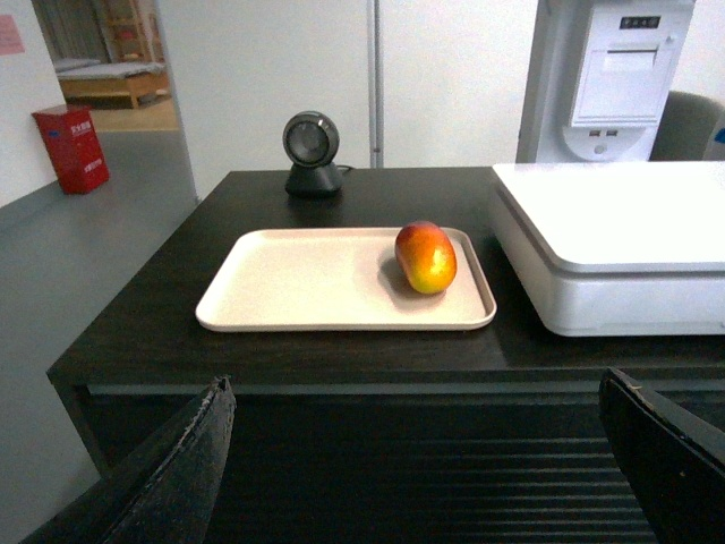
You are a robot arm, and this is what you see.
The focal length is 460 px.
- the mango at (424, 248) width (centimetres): 6
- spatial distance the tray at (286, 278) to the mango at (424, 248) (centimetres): 17
